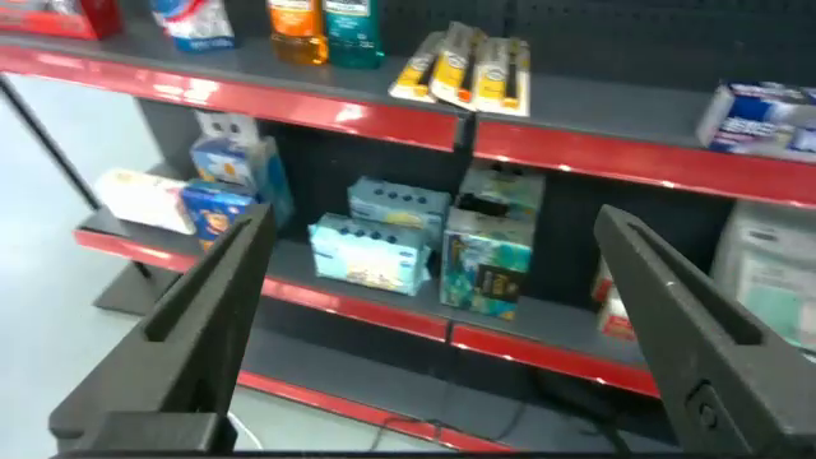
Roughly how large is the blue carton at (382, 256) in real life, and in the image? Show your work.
Actual size ≈ 20.9 cm
Endpoints: (311, 243), (425, 264)
Size in pixels = sqrt((425 - 311)^2 + (264 - 243)^2) = 116 px
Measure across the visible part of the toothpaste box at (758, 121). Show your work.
Actual size ≈ 6.8 cm
Endpoints: (755, 153), (763, 82)
Size in pixels = sqrt((763 - 755)^2 + (153 - 82)^2) = 71 px
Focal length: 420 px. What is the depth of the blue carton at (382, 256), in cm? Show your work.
Depth = focal length * actual size / size in pixels = 420 * 20.9 / 116 = 75.7 cm
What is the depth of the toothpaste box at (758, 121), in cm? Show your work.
Depth = focal length * actual size / size in pixels = 420 * 6.8 / 71 = 40.2 cm
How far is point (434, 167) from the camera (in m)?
0.855
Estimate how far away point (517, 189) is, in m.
0.709
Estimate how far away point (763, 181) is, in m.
0.413
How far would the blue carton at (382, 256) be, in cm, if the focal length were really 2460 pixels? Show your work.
Depth = focal length * actual size / size in pixels = 2460 * 20.9 / 116 = 443.2 cm
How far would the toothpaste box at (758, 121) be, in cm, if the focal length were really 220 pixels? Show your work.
Depth = focal length * actual size / size in pixels = 220 * 6.8 / 71 = 21.1 cm
